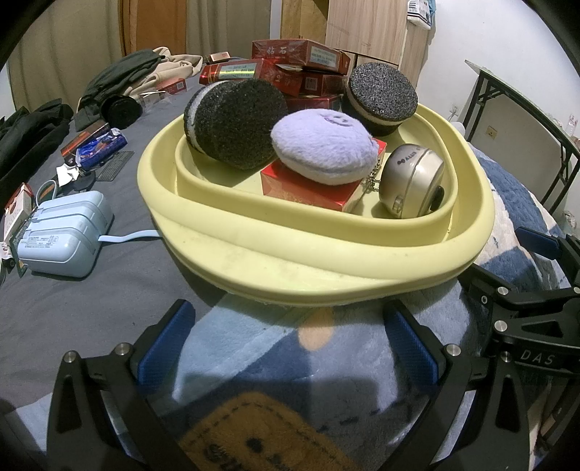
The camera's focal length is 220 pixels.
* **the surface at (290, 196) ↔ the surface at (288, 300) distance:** 2 inches
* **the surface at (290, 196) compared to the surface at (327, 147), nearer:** the surface at (327, 147)
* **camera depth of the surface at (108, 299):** 4 inches
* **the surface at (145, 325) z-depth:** 4 inches
